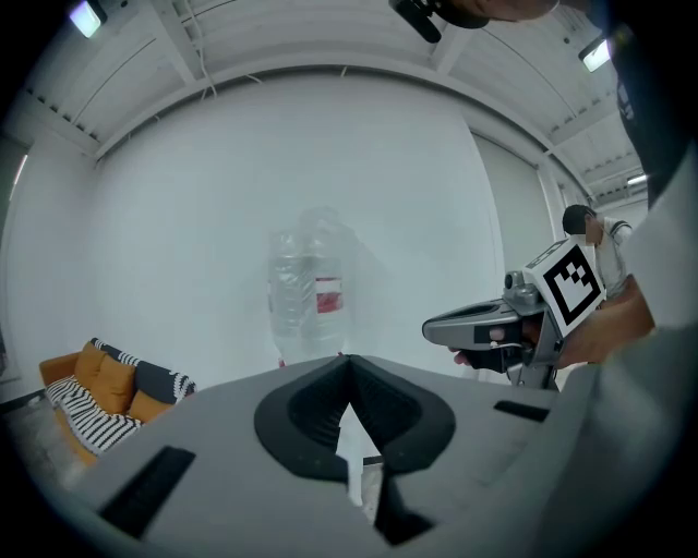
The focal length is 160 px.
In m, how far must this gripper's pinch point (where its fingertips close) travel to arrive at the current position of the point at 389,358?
0.698

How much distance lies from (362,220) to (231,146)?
2.953ft

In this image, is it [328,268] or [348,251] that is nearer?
[328,268]

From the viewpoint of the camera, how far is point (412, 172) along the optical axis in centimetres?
76.3

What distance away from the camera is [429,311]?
726 mm

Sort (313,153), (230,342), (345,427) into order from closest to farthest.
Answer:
(345,427)
(230,342)
(313,153)

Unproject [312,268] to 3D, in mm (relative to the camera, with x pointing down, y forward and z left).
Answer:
(-20, 446, 97)

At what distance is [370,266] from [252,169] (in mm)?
783

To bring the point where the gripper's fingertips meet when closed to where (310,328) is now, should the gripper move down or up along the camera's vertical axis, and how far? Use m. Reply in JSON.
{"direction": "down", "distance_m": 0.092}

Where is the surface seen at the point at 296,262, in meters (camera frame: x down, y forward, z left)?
(-0.038, 0.442, 0.143)

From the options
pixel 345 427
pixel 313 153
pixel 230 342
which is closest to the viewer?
pixel 345 427

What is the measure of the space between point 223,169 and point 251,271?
0.624 m

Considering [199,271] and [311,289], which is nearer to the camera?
[311,289]

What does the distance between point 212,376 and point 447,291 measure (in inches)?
50.32

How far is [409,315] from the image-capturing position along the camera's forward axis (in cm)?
71.7

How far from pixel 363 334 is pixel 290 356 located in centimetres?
34.8

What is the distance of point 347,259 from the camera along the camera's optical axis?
2.320 feet

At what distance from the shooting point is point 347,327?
69.2cm

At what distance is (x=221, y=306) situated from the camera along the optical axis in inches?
25.80

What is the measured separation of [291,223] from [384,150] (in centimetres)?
63.7

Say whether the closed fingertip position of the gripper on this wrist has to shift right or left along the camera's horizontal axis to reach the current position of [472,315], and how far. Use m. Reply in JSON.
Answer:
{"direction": "right", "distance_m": 0.126}

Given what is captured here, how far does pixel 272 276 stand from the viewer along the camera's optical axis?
45.4cm

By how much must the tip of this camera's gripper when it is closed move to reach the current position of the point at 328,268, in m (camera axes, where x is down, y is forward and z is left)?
(-0.074, 0.360, 0.063)

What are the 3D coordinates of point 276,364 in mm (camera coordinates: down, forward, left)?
(406, 665, 326)

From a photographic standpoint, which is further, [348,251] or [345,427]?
[348,251]

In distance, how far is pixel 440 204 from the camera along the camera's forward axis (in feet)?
2.509

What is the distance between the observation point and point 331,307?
0.462 meters
